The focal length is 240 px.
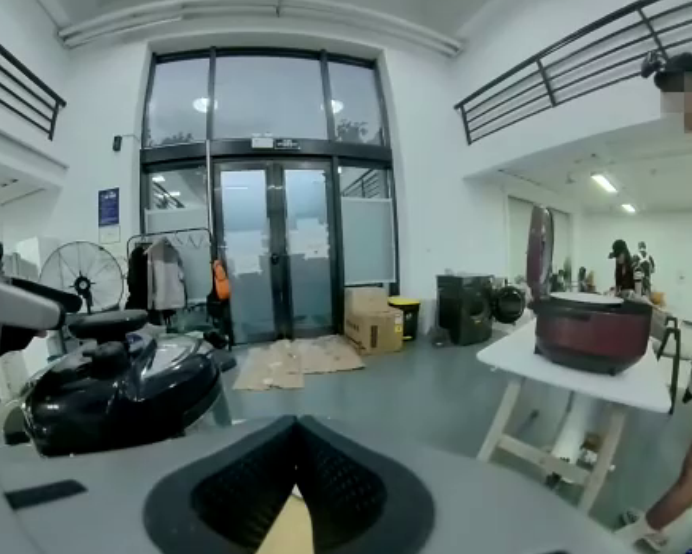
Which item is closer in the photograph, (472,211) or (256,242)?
(256,242)

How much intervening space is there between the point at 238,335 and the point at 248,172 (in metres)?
2.185

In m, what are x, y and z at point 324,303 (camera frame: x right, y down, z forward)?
(-0.293, 0.373, 3.298)

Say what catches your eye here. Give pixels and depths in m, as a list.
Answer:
- cooker [123, 384]: 0.133 m

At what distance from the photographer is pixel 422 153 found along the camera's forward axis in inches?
135.53

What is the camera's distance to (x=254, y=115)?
2.869 meters

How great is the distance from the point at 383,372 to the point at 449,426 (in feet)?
2.927

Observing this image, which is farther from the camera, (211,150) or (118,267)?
(211,150)

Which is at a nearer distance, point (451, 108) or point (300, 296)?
point (300, 296)

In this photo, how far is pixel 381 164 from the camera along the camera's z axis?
11.724ft

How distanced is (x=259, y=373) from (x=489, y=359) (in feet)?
6.631

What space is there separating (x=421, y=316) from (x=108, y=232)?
4136 millimetres

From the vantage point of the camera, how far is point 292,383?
1944 millimetres

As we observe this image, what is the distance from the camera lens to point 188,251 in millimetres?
2541

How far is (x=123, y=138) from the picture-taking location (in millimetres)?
1965

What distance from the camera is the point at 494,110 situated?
3.130m

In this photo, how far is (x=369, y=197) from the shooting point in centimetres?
355.6

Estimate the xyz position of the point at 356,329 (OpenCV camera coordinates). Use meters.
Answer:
(0.131, 0.620, 2.824)
